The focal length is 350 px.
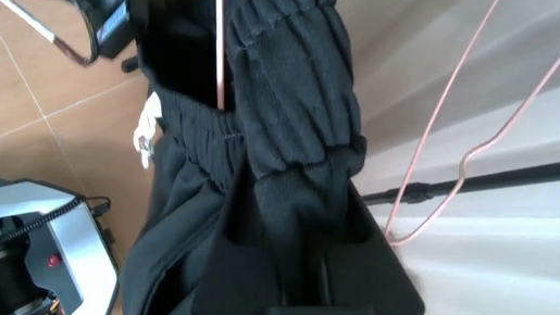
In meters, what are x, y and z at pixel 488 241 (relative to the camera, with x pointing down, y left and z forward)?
(0.219, -0.540, 0.935)

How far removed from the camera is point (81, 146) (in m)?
1.189

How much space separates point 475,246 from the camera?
98.1cm

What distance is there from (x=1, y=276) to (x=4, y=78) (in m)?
0.682

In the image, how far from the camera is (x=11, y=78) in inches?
44.57

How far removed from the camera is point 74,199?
91.2 cm

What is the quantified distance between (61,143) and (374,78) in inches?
41.80

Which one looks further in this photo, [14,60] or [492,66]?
[14,60]

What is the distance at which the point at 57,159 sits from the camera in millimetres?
1151

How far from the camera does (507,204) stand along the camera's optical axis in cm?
82.0

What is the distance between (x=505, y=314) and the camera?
102.3 cm

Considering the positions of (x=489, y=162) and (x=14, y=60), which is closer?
(x=489, y=162)

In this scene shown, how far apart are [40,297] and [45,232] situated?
18.1cm

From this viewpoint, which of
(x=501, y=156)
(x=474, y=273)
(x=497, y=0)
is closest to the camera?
(x=497, y=0)

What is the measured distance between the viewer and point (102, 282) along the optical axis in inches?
35.96

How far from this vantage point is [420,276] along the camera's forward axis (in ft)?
4.261

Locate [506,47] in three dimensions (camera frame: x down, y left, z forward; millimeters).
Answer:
(-212, -433, 684)

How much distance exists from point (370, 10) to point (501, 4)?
0.309 m

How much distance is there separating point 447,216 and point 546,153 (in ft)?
1.100

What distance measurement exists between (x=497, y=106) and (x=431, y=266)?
668mm

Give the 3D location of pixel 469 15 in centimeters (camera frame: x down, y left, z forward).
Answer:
(-27.7, -36.7, 68.9)

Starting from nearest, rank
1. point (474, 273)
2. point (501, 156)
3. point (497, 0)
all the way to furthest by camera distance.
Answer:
1. point (497, 0)
2. point (501, 156)
3. point (474, 273)
